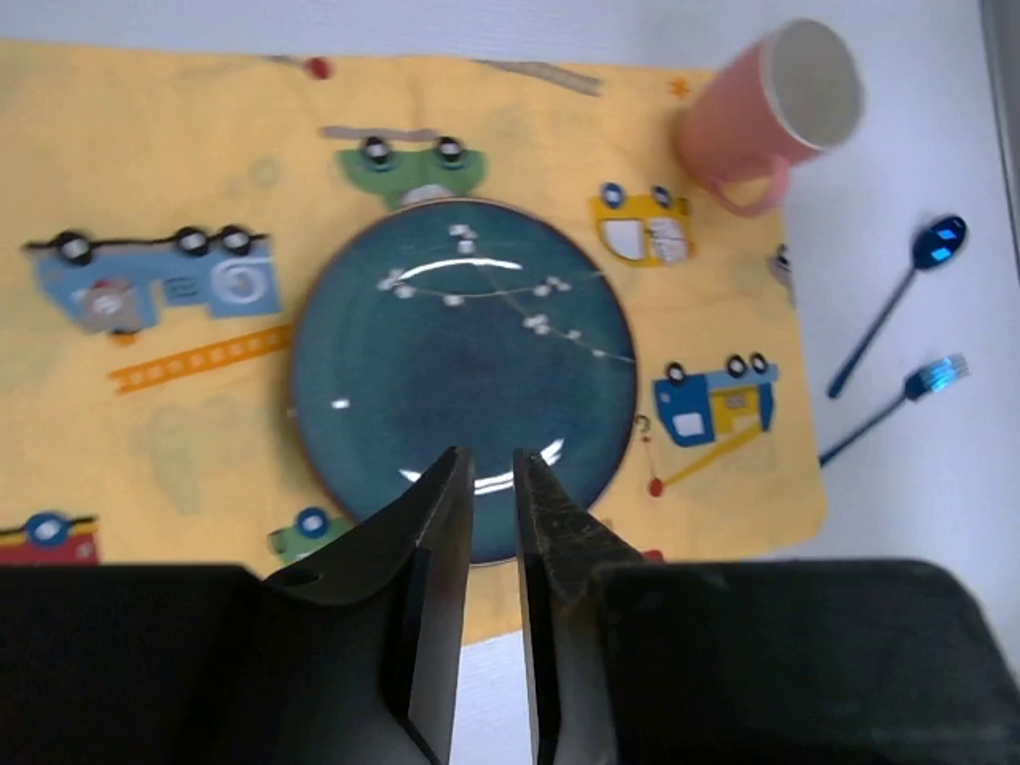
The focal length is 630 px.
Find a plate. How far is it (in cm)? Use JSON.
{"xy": [462, 325], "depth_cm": 38.1}
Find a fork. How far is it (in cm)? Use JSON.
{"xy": [933, 378], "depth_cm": 54.2}
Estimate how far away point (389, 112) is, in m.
0.377
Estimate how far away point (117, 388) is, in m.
0.319
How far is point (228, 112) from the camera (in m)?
0.343
